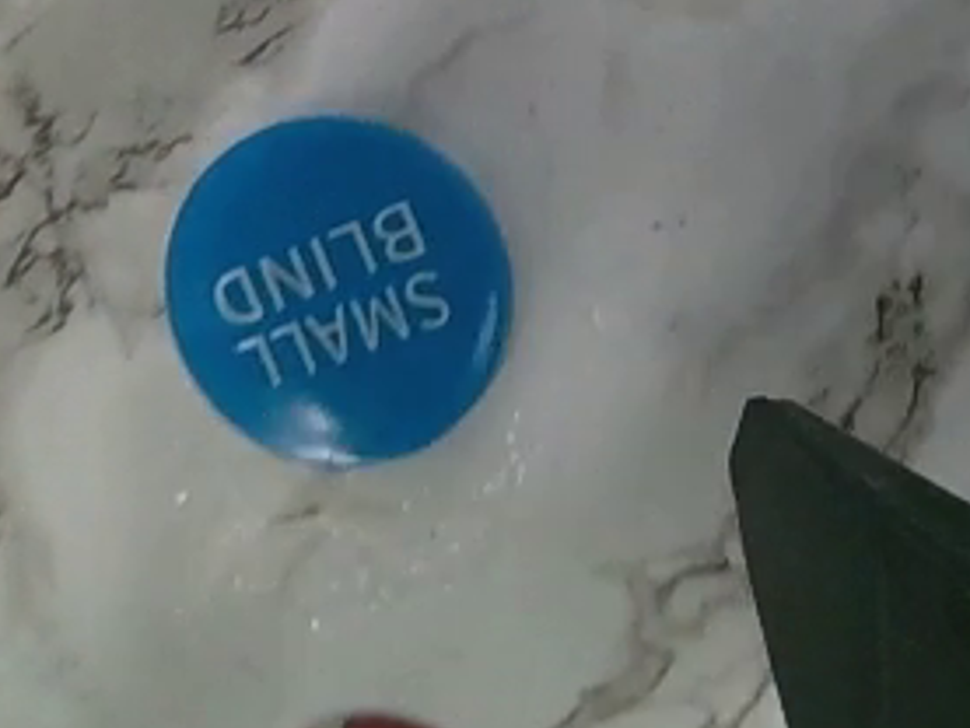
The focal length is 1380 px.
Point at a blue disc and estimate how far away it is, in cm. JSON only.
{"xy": [344, 288], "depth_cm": 19.2}
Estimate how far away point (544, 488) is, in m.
0.194
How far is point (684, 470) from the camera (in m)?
0.188
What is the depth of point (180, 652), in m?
0.215
